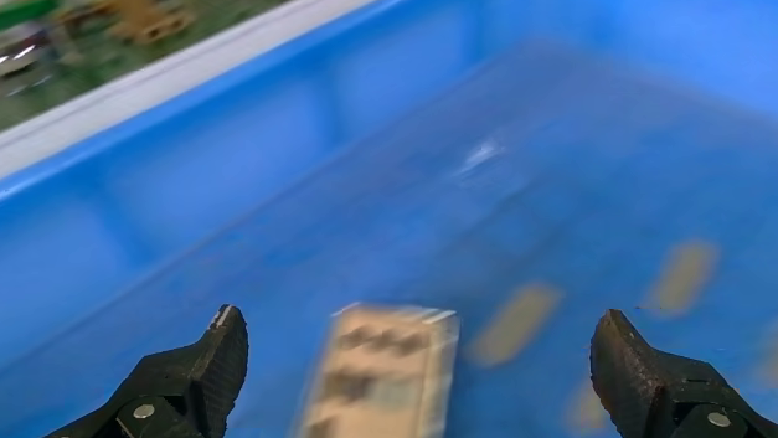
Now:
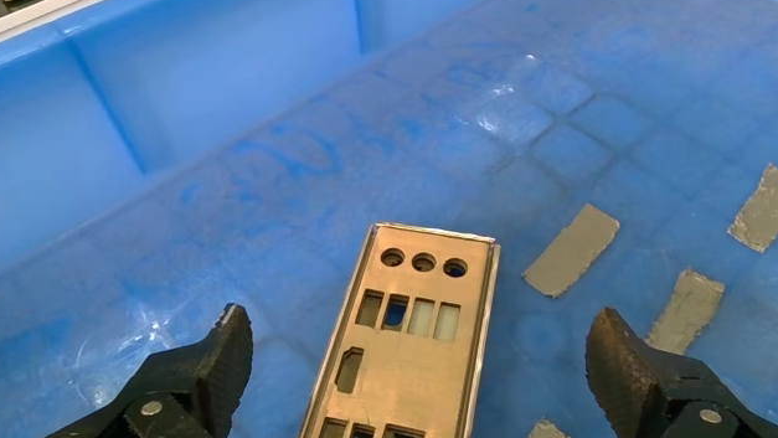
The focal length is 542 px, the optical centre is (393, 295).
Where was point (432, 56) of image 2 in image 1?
[387, 150]
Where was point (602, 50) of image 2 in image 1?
[536, 139]
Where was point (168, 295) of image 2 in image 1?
hidden
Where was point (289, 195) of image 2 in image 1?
[262, 283]
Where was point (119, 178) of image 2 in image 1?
[109, 275]
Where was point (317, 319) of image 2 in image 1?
[289, 396]
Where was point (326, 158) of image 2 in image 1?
[295, 247]
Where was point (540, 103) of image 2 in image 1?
[483, 189]
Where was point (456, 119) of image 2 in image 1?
[409, 207]
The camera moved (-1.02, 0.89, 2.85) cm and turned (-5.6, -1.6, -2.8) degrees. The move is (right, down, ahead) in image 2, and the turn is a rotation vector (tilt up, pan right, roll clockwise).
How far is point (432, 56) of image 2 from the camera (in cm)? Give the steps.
In image 1: (387, 150)
Lens distortion: small
Without the rotation = (387, 150) rotated by (5.6, 1.6, 2.8) degrees = (411, 92)
Disparity in y = 92 - 56 = 36 px
Pixels from centre = 92 - 295 = -203 px
Depth = (focal length × move down - pixels from centre × move ahead) / disparity = (542 × 0.89 - (-203) × 2.85) / 36 = (482.38 - (-578.55)) / 36 = 1060.93 / 36 = 29.5 cm
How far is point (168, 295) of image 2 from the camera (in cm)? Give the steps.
In image 1: hidden, so can't triangulate
Estimated depth ≈ 21.2 cm
